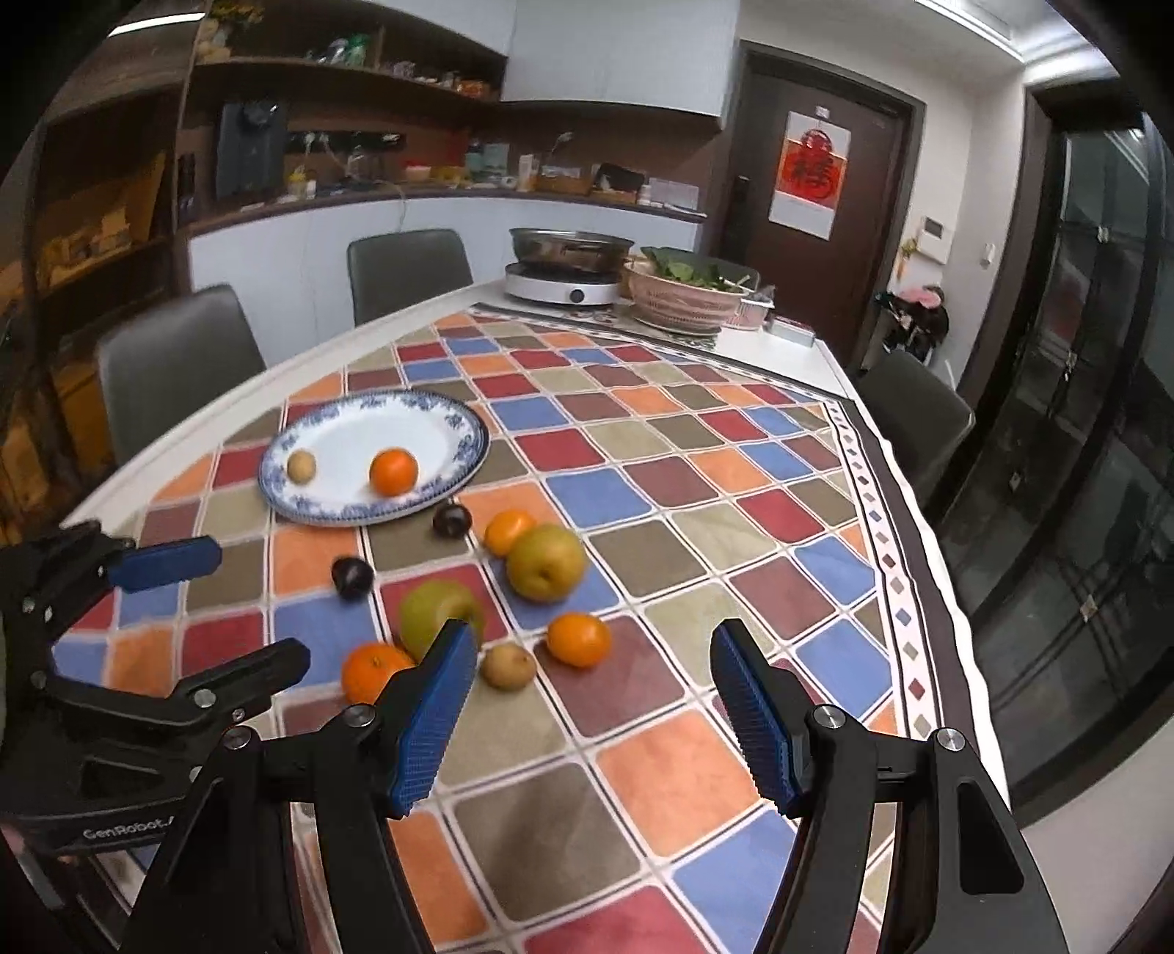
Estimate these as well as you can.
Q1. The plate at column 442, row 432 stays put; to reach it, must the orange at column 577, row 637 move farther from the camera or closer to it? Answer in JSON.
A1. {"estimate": "farther"}

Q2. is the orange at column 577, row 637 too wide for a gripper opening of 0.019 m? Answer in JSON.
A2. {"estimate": true}

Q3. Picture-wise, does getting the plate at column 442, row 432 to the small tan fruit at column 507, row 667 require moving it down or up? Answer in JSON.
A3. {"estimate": "down"}

